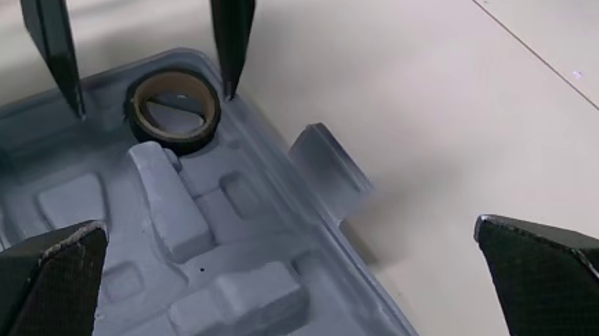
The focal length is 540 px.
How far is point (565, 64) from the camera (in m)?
0.307
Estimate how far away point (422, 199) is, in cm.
24.3
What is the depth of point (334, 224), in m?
0.214
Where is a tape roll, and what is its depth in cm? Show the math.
Location: (183, 85)
Edge pixels: (128, 93), (217, 124)
Apparent size = sqrt((217 - 128)^2 + (124 - 93)^2) = 94 px
Real size: about 4.4 cm
Depth = focal length * real size / apparent size = 540 * 4.4 / 94 = 25.3 cm
